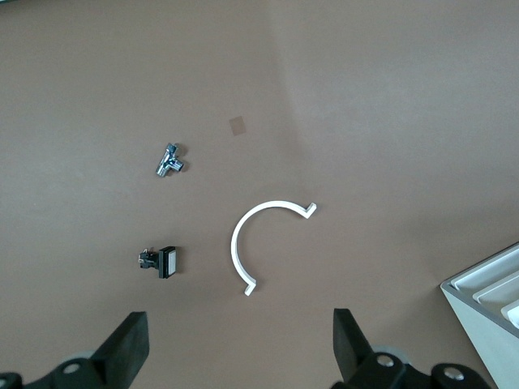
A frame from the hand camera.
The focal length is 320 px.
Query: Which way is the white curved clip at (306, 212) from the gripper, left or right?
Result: right
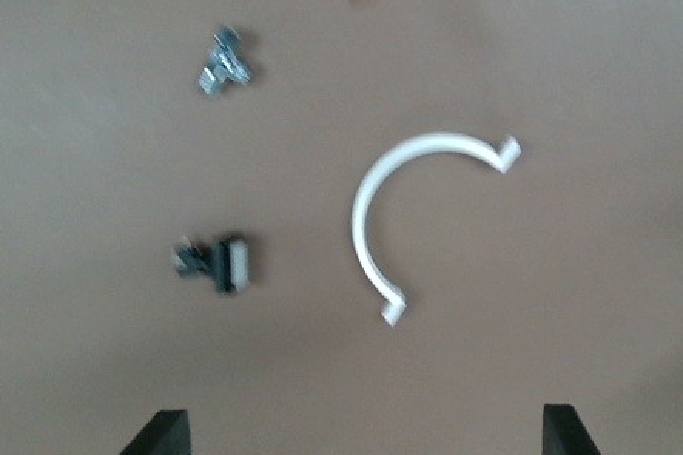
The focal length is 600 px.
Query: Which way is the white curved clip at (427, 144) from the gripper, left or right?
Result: right
